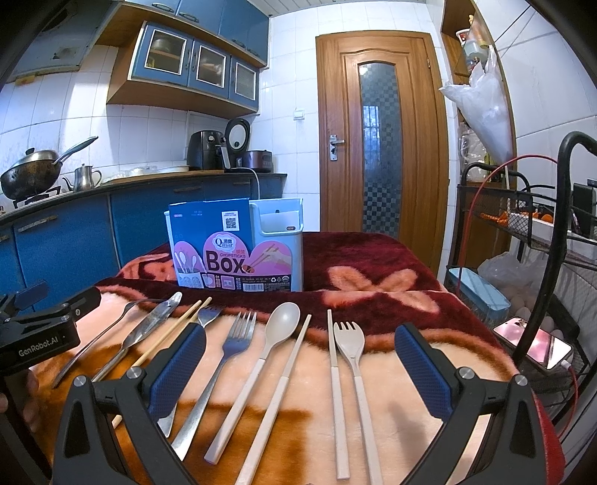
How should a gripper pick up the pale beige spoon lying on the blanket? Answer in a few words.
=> Grasp it by the handle
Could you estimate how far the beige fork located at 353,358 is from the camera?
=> approx. 16.4 centimeters
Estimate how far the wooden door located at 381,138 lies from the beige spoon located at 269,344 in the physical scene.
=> approx. 146.6 centimeters
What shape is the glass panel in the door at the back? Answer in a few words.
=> Tall and narrow, with curved edges
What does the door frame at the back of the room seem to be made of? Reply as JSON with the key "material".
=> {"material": "wood"}
